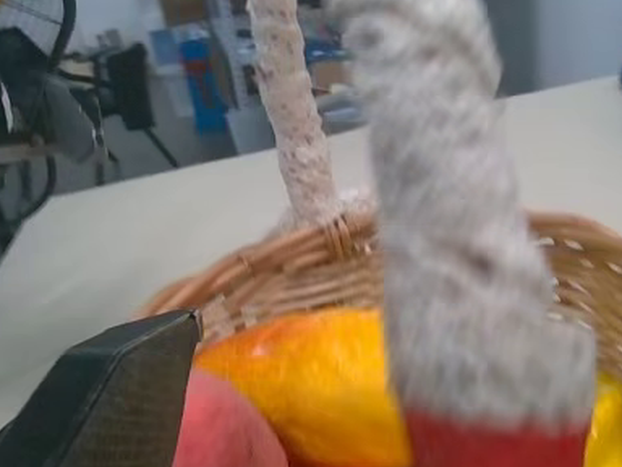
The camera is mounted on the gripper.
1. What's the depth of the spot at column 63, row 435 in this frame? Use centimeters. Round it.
Approx. 6 centimeters.
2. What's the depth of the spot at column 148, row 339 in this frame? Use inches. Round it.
Approx. 3 inches.
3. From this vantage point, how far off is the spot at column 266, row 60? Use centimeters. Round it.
Approx. 22 centimeters.
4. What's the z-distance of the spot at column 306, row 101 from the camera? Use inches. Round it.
Approx. 9 inches.
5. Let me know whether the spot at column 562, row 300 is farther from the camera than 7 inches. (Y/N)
Y.
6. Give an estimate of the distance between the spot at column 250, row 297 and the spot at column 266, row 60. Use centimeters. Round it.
Approx. 8 centimeters.
